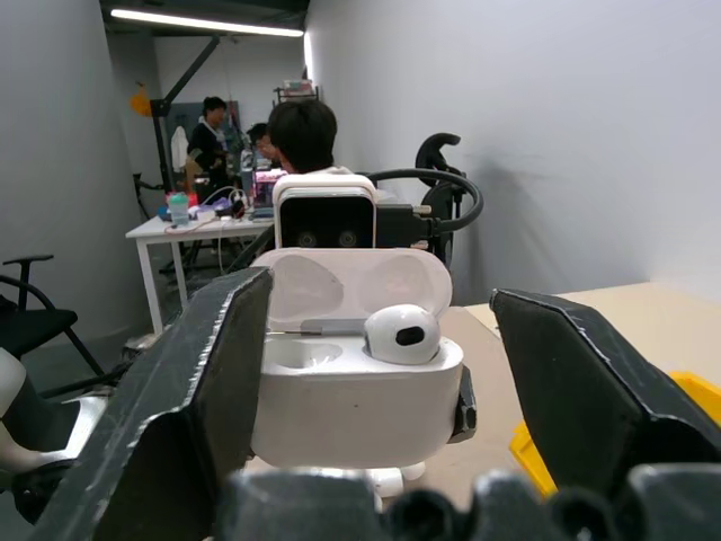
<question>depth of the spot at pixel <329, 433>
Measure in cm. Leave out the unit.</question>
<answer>10.4</answer>
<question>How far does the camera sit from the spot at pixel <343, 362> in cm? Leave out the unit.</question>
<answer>10.4</answer>
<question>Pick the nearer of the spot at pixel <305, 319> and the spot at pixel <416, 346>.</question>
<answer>spot at pixel <416, 346></answer>
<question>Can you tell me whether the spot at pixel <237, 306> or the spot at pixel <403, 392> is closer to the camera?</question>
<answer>spot at pixel <237, 306></answer>
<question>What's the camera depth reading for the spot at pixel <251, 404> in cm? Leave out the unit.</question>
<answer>7.8</answer>
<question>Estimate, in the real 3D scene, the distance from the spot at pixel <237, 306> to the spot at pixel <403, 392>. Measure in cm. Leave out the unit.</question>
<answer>4.7</answer>
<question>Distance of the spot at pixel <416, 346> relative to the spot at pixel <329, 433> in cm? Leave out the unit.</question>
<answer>2.9</answer>
